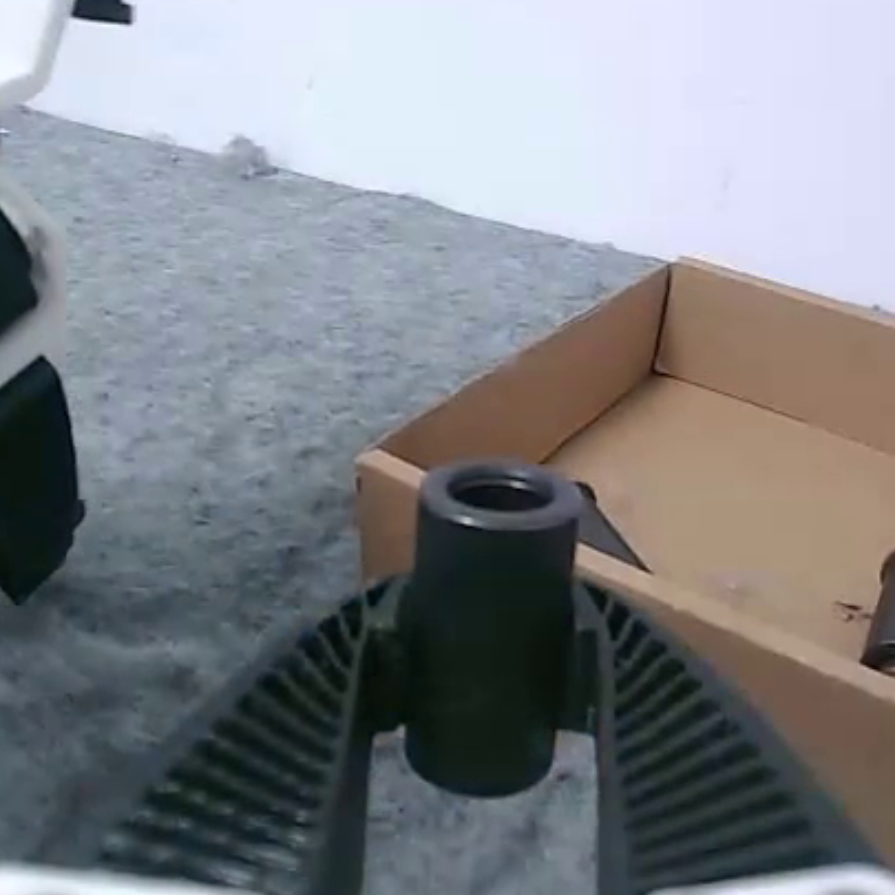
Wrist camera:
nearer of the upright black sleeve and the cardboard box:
the upright black sleeve
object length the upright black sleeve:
1.4 in
